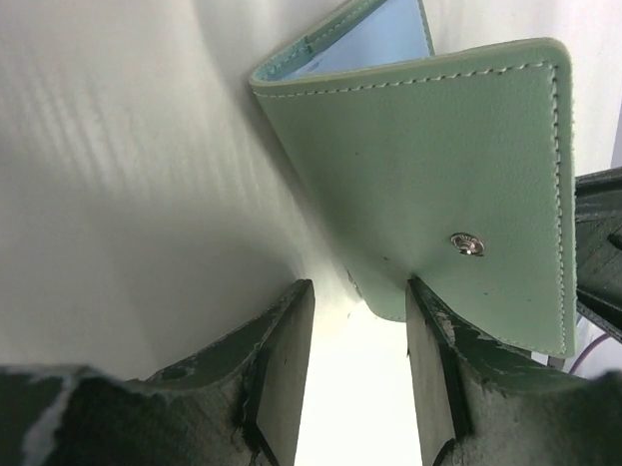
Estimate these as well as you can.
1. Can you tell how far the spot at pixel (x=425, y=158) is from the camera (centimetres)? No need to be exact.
10 centimetres
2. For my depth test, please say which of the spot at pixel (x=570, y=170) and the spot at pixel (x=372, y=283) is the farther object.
the spot at pixel (x=372, y=283)
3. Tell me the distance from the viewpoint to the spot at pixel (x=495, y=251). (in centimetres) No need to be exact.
11 centimetres
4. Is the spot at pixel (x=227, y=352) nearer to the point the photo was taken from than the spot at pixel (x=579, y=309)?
yes
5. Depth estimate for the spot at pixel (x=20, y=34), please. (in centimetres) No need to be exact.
8 centimetres
